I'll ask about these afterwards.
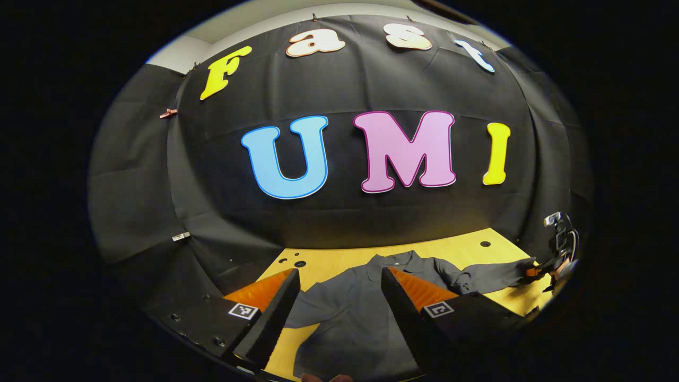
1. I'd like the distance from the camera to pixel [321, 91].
18.8 inches
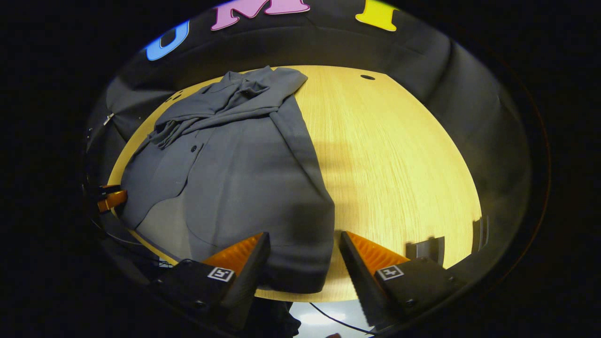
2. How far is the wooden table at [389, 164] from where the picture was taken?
7.2 inches
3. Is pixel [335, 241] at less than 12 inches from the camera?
Yes
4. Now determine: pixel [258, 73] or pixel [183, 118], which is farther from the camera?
Pixel [258, 73]
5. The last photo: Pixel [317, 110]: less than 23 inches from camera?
Yes
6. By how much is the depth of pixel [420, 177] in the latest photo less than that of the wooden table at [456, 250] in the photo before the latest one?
16.1 inches
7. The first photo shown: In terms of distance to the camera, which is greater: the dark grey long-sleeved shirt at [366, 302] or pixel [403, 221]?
Pixel [403, 221]
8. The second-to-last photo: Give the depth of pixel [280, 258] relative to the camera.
28.4 inches
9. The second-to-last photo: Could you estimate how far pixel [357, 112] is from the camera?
19.5 inches
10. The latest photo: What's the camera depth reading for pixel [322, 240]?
5.2 inches
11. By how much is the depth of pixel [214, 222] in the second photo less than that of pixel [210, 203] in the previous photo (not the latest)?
19.9 inches
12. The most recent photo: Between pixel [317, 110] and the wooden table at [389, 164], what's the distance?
6.6 inches
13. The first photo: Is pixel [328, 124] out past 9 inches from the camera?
Yes
